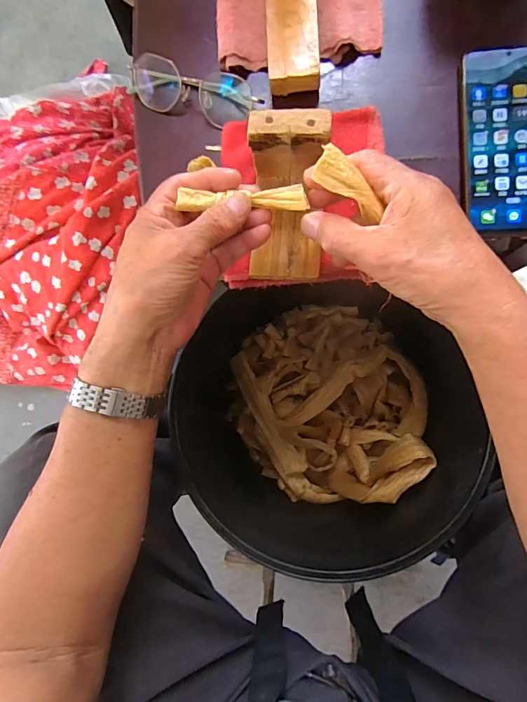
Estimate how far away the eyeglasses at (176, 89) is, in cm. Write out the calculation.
Edges: (130, 69), (263, 105)
Physical size ~ 12.9 cm
Apparent size = sqrt((263 - 130)**2 + (105 - 69)**2) = 138 px
Focal length ~ 390 px
Depth = focal length * physical size / apparent size = 390 * 12.9 / 138 = 36.5 cm
